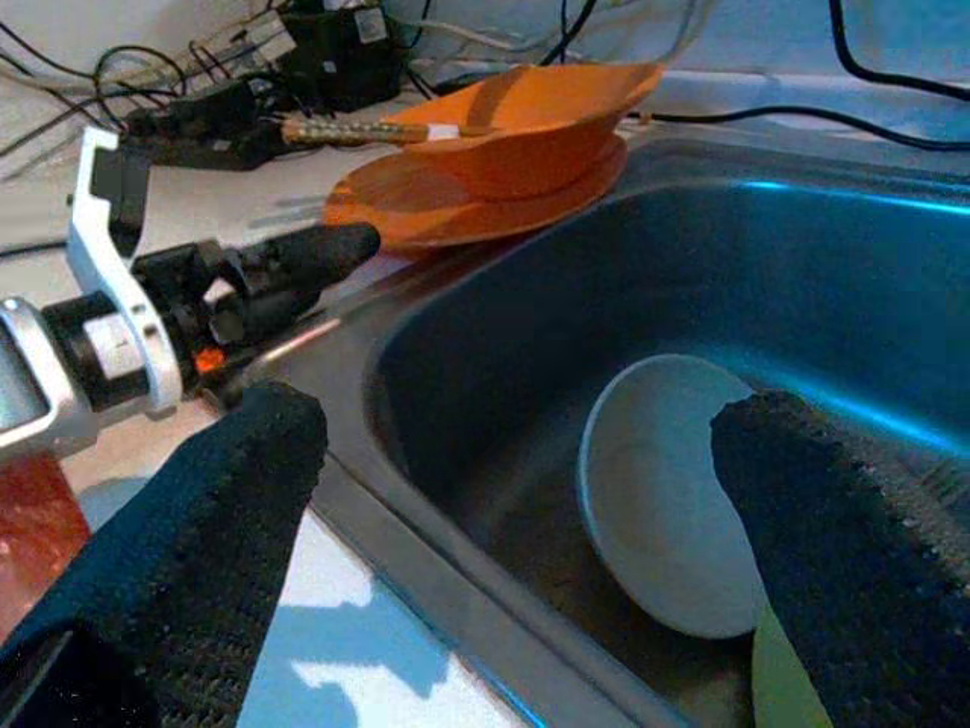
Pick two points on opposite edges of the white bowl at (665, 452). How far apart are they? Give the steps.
True span ≈ 15.4 cm
Opposite edges: (658, 357), (678, 629)
Span in the image = sqrt((678 - 658)^2 + (629 - 357)^2) = 273 px
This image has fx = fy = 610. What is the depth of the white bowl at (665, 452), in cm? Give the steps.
Depth = focal length * true span / span in the image = 610 * 15.4 / 273 = 34.4 cm
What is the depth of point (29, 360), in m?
0.214
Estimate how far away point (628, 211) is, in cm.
43.4
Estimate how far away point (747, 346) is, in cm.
47.4
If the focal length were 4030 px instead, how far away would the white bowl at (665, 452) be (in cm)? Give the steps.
Depth = focal length * true span / span in the image = 4030 * 15.4 / 273 = 227.3 cm
